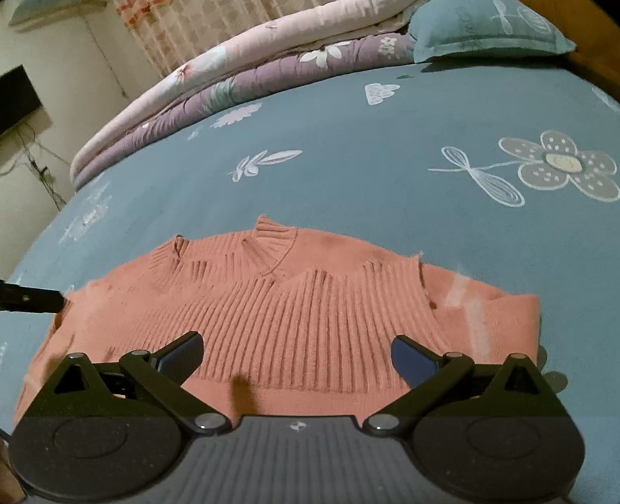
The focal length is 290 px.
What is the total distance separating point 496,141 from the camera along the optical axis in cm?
27.8

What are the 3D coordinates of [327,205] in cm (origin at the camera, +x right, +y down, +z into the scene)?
(1.7, -4.6, 28.8)

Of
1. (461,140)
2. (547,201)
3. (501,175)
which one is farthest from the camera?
(461,140)

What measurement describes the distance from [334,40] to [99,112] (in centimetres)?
220.8

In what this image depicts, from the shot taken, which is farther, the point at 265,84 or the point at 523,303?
the point at 265,84

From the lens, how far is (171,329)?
0.206 metres

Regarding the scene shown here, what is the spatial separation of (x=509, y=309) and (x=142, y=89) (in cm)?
307.5

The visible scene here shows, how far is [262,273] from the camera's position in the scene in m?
0.231

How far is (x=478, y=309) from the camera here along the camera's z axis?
14.2cm

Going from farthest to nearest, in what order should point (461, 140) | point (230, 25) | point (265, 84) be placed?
point (230, 25) → point (265, 84) → point (461, 140)

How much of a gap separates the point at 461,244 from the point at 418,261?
46mm

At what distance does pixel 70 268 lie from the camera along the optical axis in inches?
17.36

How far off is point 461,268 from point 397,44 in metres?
0.698

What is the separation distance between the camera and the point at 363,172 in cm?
30.9

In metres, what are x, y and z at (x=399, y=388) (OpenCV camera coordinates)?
(0.045, 0.067, 0.130)

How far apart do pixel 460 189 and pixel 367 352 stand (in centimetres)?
18.2

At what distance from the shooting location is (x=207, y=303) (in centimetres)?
21.6

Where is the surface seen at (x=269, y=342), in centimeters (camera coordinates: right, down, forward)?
(-2.5, 5.5, 17.1)

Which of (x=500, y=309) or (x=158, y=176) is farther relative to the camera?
(x=158, y=176)

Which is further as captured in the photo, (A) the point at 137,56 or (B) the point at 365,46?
(A) the point at 137,56

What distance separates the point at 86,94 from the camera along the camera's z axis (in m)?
1.636

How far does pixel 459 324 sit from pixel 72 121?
2.581 m

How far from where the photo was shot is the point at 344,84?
59.8 cm
